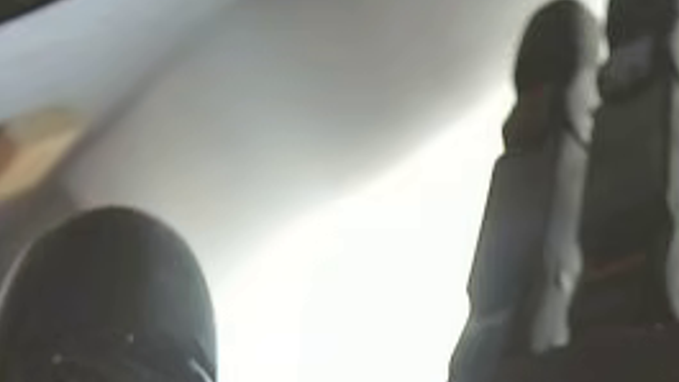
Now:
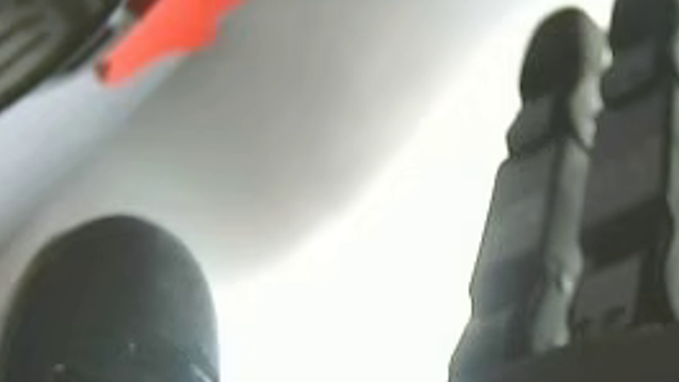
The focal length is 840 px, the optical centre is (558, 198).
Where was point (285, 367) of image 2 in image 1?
[388, 259]
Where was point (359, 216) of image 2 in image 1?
[481, 103]
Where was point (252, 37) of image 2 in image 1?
out of view
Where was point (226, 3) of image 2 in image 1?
out of view
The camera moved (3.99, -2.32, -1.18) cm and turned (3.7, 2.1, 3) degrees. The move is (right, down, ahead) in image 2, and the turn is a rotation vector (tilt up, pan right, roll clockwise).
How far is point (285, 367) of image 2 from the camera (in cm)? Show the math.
Match in image 1: (388, 259)
Lens distortion: small
With the camera's turn undone = (388, 259) rotated by (-3.7, -2.1, -3) degrees = (359, 324)
Shift in x = 359 − 285 = 74 px
Pixels from centre = 359 − 558 = -199 px
Depth = (focal length × move right − pixels from centre × move ahead) / shift = (840 × 3.99 − (-199) × (-1.18)) / 74 = (3351.6 − 234.82) / 74 = 3116.78 / 74 = 42.1 cm
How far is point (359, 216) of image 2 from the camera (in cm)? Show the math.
Match in image 1: (481, 103)
Lens distortion: small
With the camera's turn undone = (481, 103) rotated by (-3.7, -2.1, -3) degrees = (447, 162)
Shift in x = 447 − 359 = 88 px
Pixels from centre = 447 − 558 = -111 px
Depth = (focal length × move right − pixels from centre × move ahead) / shift = (840 × 3.99 − (-111) × (-1.18)) / 88 = (3351.6 − 130.98) / 88 = 3220.62 / 88 = 36.6 cm
